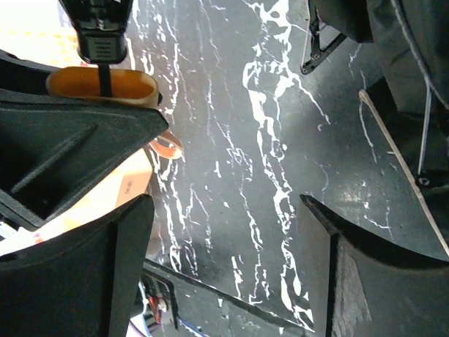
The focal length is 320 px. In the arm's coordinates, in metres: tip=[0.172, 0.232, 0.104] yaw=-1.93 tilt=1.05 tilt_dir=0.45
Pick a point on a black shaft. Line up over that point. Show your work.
Black shaft: at (104, 69)
Spot straight below the gripper: (338, 171)
Offset right in the image ≈ -0.060 m
Offset up in the image ≈ 0.062 m
Image right, in the arm's axes = (cos(yaw), sin(yaw)) = (cos(-1.93), sin(-1.93)) = (-0.352, -0.936)
Image up, in the arm's axes = (-sin(yaw), cos(yaw)) = (0.936, -0.352)
Move = offset right × image right + offset up × image up = -0.060 × (-0.352, -0.936) + 0.062 × (0.936, -0.352) = (0.079, 0.034) m
New position = tip + move = (0.172, 0.232) + (0.079, 0.034) = (0.251, 0.266) m
Distance to move = √(0.079² + 0.034²) = 0.086 m
Already lined up (within 0.02 m)? 0.086 ≥ 0.02, so no
